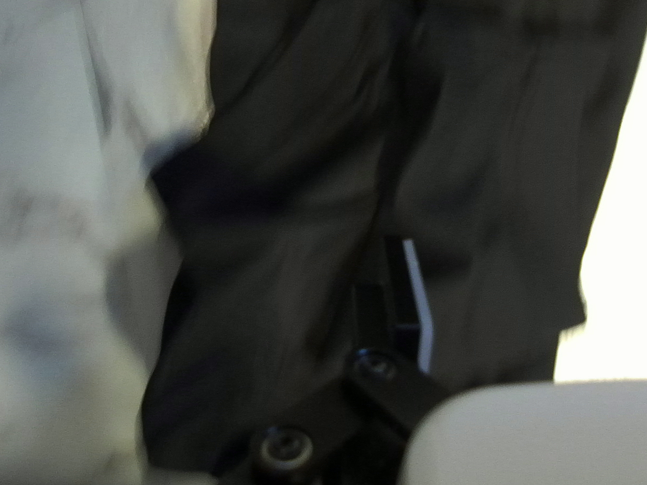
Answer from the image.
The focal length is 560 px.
(1) Point 181,414 or point 311,422: which one is nearer the camera?
Solution: Point 311,422
(2) The creased t-shirt @ 475,158 — depth? No need to be exact.
Solution: Approx. 0.26 metres
(3) How much distance separates the camera from point 396,281? No need to be exact.
Solution: Approx. 0.12 metres
